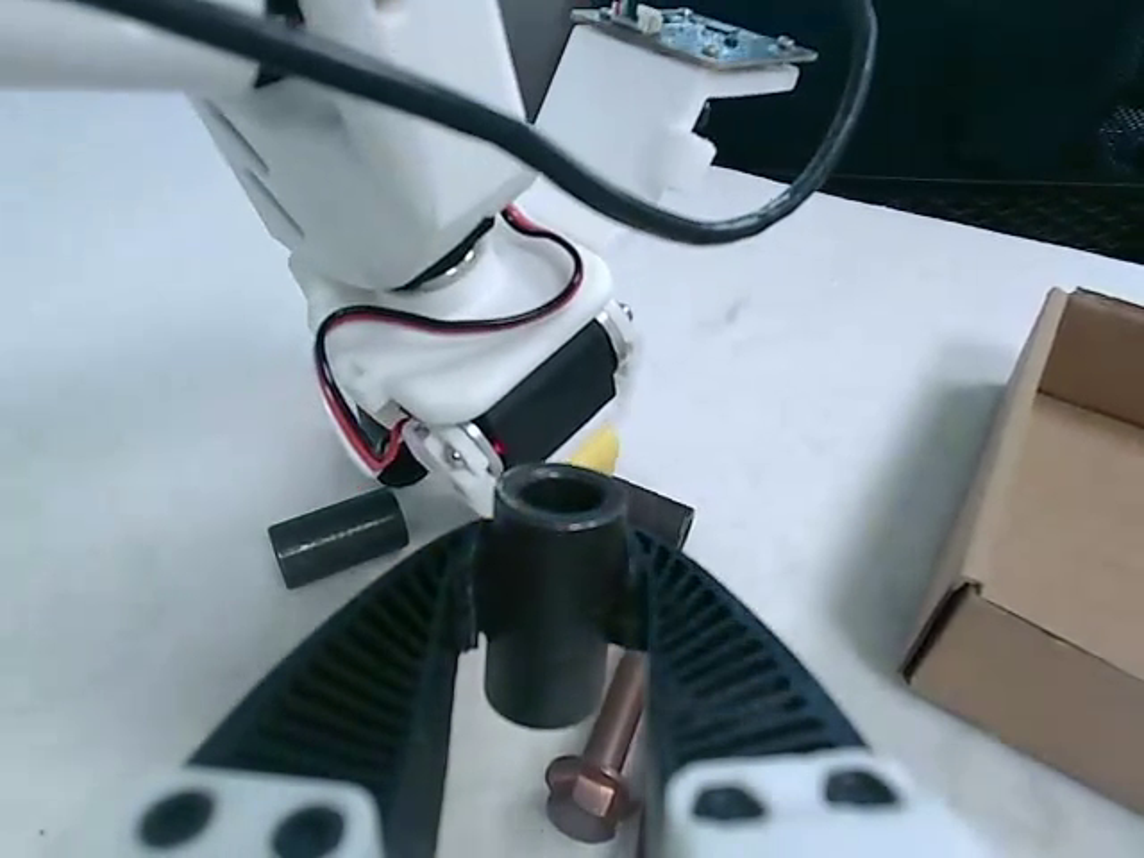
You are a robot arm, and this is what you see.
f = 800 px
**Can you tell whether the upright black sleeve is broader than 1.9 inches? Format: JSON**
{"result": false}

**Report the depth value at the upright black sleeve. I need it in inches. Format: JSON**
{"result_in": 4.4}

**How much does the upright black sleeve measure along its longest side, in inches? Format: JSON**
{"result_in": 1.5}

